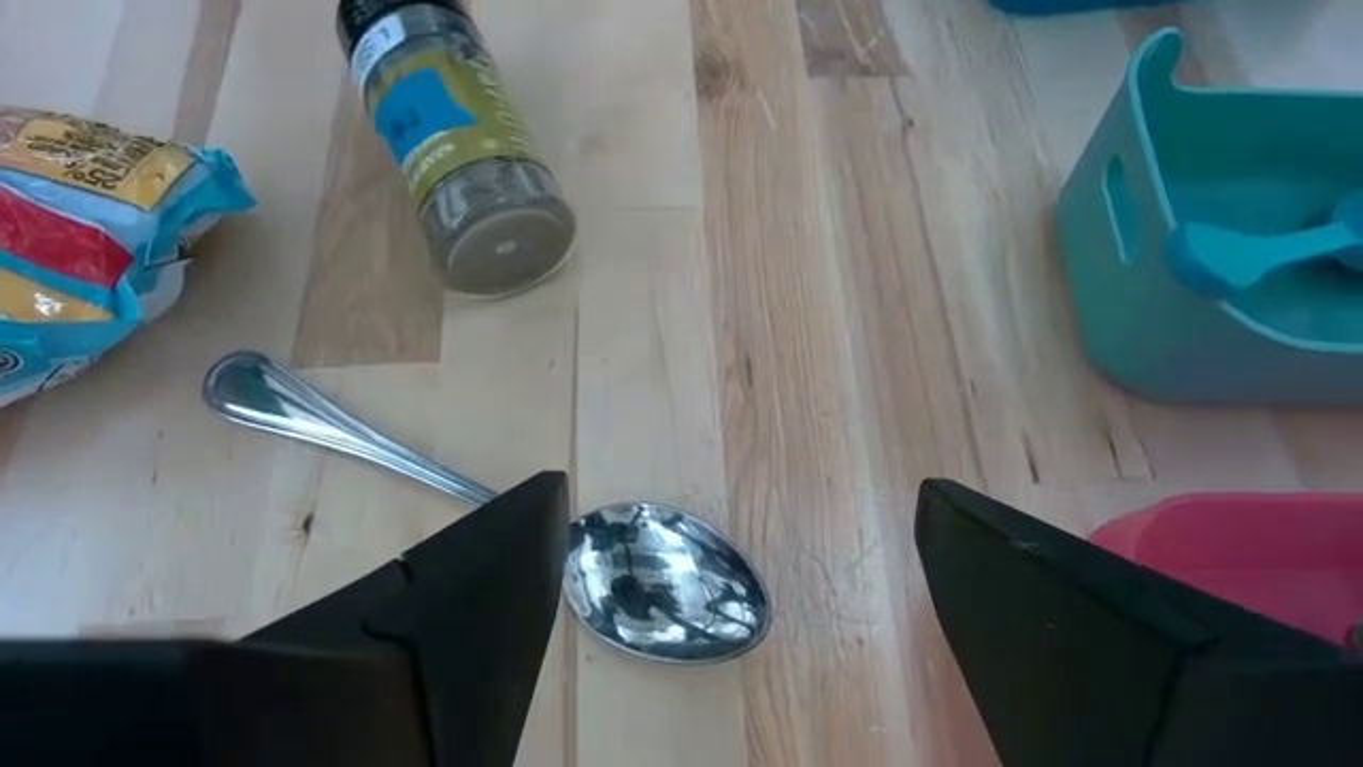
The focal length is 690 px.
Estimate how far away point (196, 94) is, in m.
0.25
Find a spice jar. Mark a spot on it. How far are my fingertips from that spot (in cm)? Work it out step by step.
Where the fingertips would meet: pixel (749, 503), depth ≈ 10.9 cm
Spice jar: pixel (454, 156), depth ≈ 19.3 cm
Forward = object depth − fingertip depth = 19.3 − 10.9 = 8.4 cm
Right of the fingertips ≈ -7.4 cm
Down from the fingertips ≈ -8.2 cm
Distance = √(forward² + right² + down²) = √(8.4² + (-7.4)² + (-8.2)²) = 13.9 cm
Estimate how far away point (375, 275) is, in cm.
22.7
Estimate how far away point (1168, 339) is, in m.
0.18
